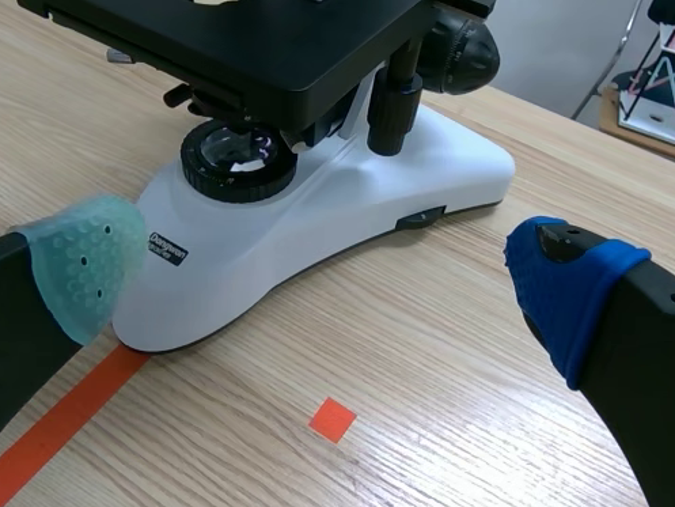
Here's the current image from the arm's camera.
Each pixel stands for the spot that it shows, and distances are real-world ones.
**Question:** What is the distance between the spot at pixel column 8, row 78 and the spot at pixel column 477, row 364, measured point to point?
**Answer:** Around 44.3cm

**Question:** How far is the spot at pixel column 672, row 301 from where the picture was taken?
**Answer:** Around 7.9cm

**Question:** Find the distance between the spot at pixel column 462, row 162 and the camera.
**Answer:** Around 37.5cm

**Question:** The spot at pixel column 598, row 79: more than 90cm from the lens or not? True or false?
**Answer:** True

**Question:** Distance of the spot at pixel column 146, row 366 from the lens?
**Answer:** Around 30.1cm

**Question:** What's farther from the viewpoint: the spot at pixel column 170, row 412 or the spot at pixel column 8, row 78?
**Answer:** The spot at pixel column 8, row 78

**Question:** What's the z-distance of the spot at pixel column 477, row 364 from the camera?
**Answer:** Around 32.6cm

